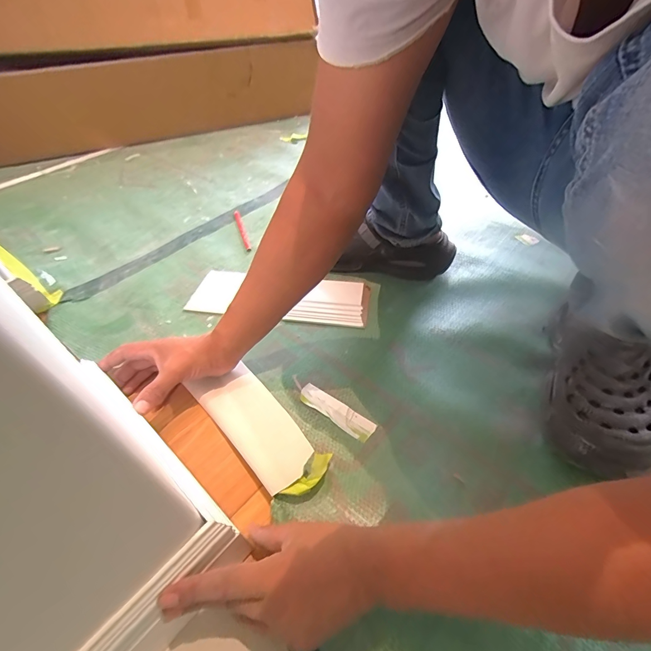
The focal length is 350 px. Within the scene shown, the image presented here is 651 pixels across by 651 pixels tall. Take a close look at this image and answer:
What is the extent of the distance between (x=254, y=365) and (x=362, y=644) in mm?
333

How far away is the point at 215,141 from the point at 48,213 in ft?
1.872

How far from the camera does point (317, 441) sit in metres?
0.434

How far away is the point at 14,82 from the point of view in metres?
0.931

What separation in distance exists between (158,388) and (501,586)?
37.8 centimetres

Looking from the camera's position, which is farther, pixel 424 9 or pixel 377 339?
pixel 377 339

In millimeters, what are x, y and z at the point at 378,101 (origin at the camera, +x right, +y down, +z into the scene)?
(47, -196, 308)

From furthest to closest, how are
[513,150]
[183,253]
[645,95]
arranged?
[183,253], [513,150], [645,95]

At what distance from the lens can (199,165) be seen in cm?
102.9

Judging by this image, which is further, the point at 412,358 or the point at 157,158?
the point at 157,158

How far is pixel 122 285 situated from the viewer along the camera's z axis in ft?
2.142

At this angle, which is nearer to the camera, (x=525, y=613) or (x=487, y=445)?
(x=525, y=613)

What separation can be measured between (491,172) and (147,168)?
96.3 centimetres

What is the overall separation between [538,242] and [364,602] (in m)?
0.695

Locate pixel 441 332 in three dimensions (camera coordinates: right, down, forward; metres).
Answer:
(0.182, 0.011, 0.551)

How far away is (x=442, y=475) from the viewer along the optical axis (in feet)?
1.314

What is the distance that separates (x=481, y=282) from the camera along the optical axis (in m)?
0.629

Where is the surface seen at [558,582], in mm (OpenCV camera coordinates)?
(137, 151, 208)

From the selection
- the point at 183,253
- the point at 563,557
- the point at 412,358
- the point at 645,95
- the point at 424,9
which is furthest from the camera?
the point at 183,253

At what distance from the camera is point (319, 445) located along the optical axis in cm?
43.0

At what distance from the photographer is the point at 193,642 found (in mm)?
311

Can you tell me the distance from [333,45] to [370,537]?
0.390 m

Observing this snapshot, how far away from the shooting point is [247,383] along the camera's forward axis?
48.0 cm
